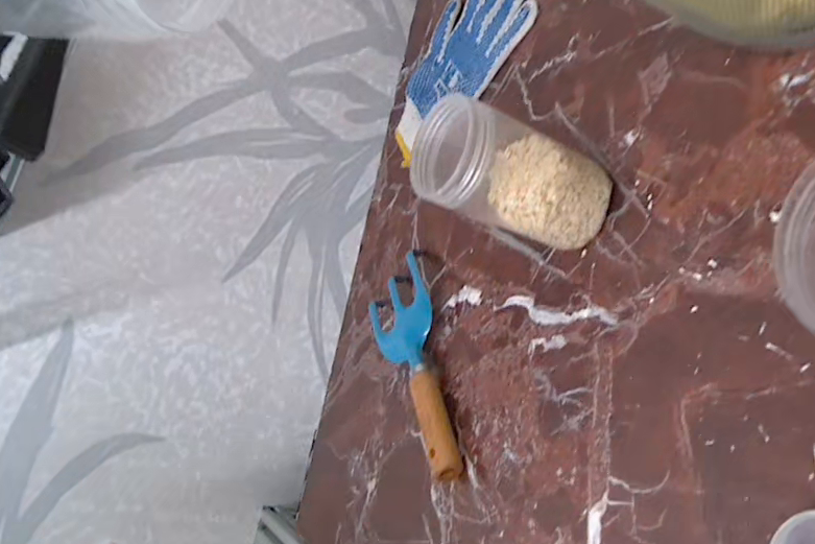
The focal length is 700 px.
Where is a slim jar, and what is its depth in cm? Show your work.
Pixel: (489, 168)
Endpoints: (418, 137), (604, 213)
Apparent size = √((604 - 418)² + (213 - 137)²) = 201 px
Actual size ≈ 12.9 cm
Depth = focal length · actual size / apparent size = 700 · 12.9 / 201 = 44.9 cm
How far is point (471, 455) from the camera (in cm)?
51.3
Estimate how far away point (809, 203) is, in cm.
22.3
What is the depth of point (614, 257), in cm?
45.5
